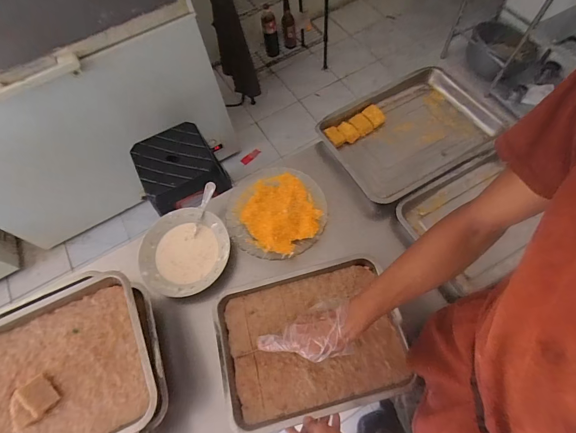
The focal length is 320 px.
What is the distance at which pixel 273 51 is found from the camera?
6.103 ft

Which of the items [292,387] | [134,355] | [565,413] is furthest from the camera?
[292,387]

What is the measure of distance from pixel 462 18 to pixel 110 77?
2026 mm

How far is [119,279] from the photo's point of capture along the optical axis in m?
0.56

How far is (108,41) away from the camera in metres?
1.01

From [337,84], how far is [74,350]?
2.00m

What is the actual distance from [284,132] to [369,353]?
1.51 metres

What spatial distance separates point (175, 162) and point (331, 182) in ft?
2.29

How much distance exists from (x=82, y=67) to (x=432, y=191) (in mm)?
1111

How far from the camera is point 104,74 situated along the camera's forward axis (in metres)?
1.11

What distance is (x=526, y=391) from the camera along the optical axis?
29.8 centimetres

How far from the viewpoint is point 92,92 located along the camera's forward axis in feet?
3.73

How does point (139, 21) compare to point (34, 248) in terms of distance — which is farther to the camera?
point (34, 248)

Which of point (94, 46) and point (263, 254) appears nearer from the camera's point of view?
point (263, 254)

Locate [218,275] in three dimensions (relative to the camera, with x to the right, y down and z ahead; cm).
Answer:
(-14.5, 12.3, 67.0)

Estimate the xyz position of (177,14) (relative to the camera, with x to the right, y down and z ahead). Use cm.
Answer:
(-35.6, -65.1, 103.6)

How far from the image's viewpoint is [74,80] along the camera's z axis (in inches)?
41.24

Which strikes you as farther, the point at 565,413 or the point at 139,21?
the point at 139,21

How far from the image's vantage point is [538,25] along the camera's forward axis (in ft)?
5.31

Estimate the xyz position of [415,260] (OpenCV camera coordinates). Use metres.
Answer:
(0.195, 0.067, 0.492)

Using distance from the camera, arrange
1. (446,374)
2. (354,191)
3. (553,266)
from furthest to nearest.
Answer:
(354,191) → (446,374) → (553,266)

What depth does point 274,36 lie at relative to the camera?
1794 mm

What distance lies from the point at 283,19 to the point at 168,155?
3.769ft
